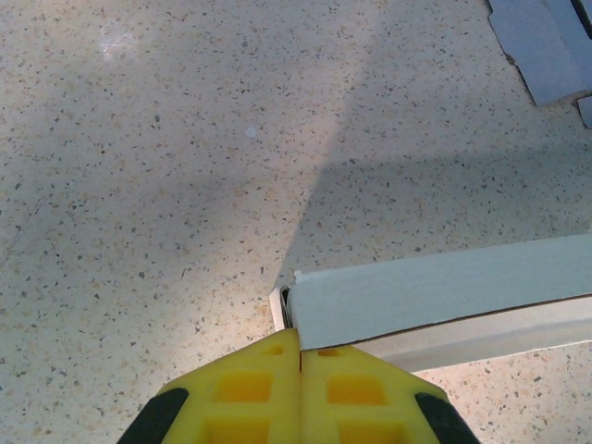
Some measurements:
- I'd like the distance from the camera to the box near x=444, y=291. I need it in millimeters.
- roughly 102 millimeters
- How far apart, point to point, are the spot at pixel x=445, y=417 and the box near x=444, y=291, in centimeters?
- roughly 5 centimeters
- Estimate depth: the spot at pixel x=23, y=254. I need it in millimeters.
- roughly 214 millimeters
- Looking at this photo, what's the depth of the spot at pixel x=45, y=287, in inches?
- roughly 8 inches
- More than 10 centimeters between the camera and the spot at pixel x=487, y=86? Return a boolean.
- true
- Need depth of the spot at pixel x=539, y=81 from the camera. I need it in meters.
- roughly 0.28 meters
